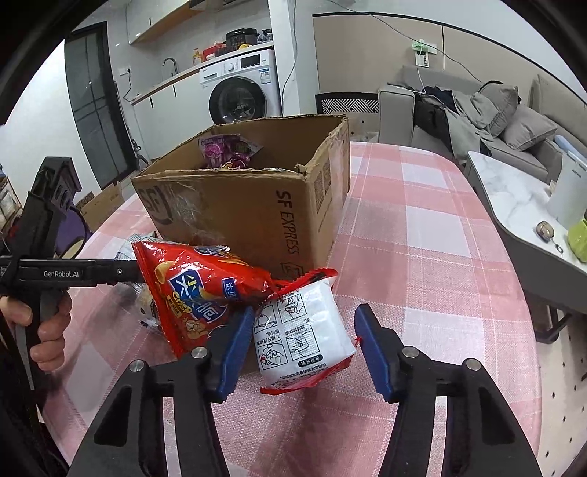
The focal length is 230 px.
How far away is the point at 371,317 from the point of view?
0.101 metres

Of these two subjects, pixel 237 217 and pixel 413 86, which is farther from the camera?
pixel 413 86

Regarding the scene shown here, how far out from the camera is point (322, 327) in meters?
0.113

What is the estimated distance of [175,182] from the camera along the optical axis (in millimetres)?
180

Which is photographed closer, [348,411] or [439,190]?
[348,411]

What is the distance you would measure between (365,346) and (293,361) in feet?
0.125

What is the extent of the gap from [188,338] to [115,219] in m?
0.467

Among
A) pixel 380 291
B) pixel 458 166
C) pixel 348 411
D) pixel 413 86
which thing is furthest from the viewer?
pixel 413 86

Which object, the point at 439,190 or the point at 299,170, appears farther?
the point at 439,190

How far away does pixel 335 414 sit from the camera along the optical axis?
13.7 centimetres

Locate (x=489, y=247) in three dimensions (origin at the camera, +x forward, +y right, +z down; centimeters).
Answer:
(23.5, 25.9, -0.9)

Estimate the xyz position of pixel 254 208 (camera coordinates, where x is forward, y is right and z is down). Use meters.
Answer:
(0.168, -0.038, -0.035)

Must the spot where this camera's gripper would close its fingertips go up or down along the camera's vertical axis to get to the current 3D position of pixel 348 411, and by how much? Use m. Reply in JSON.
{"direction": "down", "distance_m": 0.083}

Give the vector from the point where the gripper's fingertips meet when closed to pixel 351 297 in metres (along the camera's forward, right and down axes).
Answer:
(0.082, 0.044, 0.005)

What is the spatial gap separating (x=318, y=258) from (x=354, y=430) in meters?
0.148

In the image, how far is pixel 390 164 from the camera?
417mm

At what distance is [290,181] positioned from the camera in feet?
0.458

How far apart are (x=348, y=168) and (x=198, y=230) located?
0.210 metres

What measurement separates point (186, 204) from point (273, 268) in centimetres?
10.8

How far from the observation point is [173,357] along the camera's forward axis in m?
0.178

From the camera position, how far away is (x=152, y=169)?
0.229 m

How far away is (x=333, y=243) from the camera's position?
0.261m

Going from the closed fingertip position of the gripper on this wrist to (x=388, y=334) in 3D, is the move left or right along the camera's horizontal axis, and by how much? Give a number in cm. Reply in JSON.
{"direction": "right", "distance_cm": 3.5}

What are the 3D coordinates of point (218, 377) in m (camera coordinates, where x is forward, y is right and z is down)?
(0.066, -0.030, 0.043)

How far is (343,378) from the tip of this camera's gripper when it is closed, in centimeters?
7.5

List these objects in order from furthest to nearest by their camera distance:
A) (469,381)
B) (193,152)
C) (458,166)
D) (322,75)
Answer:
(322,75) > (458,166) > (193,152) > (469,381)

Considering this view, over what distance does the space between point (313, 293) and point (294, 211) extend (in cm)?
6.2
